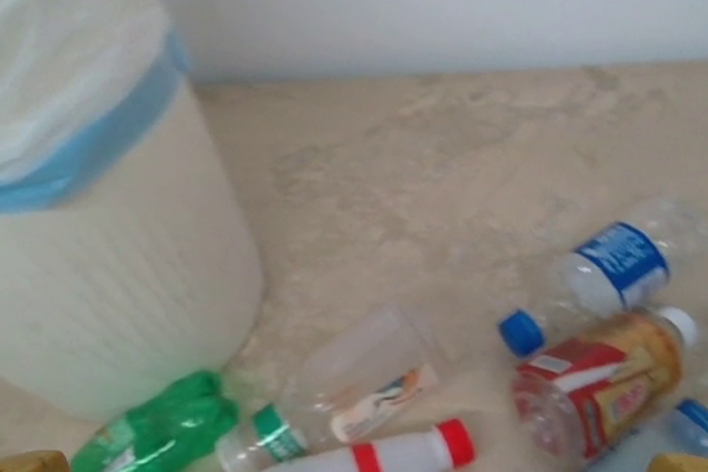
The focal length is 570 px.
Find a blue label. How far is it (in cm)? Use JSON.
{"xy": [622, 250], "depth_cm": 38.0}
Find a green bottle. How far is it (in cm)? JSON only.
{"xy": [144, 448], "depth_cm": 38.3}
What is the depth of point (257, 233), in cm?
54.3
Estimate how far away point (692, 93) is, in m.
0.532
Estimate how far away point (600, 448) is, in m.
0.323
